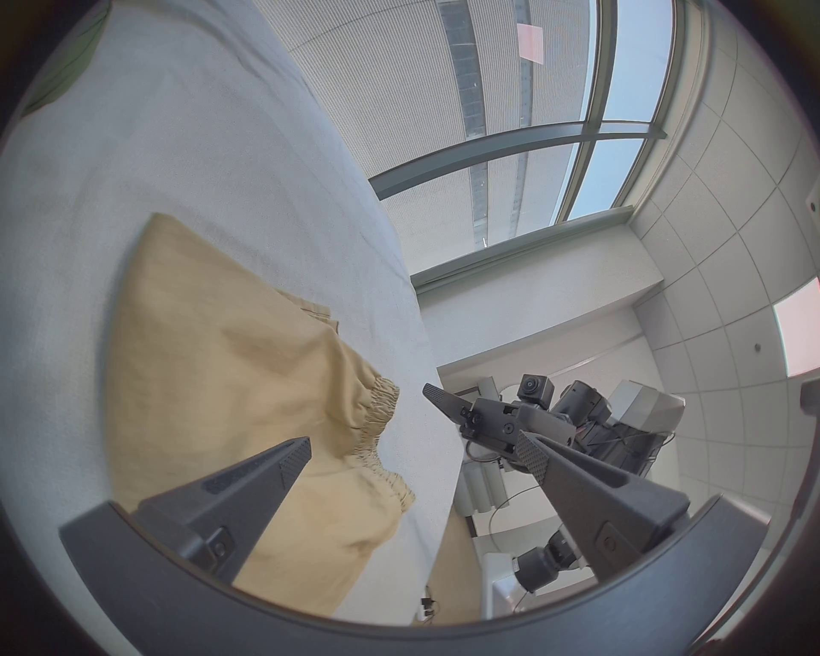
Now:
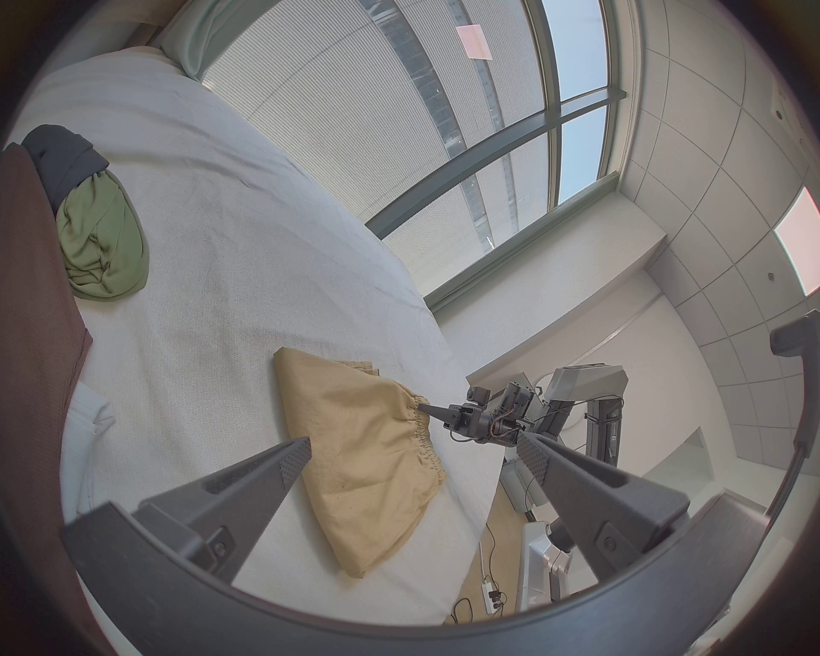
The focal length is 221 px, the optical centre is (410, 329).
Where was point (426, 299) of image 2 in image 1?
[410, 277]
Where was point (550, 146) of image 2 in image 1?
[578, 159]
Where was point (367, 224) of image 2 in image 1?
[368, 179]
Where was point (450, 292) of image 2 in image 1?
[433, 279]
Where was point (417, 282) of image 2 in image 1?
[404, 256]
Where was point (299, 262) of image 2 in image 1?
[269, 155]
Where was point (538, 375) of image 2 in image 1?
[505, 384]
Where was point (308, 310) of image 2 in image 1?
[254, 205]
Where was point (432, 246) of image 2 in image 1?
[430, 225]
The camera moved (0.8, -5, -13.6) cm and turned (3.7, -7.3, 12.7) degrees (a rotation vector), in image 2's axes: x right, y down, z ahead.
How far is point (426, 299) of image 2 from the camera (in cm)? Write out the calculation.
Match in image 1: (410, 277)
Lens distortion: small
Without the rotation = (410, 277) rotated by (-3.7, 7.3, -12.7) degrees = (428, 290)
Disparity in y = 290 − 299 = -9 px, too small to triangulate
Depth ≈ 211.9 cm
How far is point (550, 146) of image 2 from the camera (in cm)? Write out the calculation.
Match in image 1: (578, 159)
Lens distortion: too large to triangulate
Depth ≈ 126.9 cm
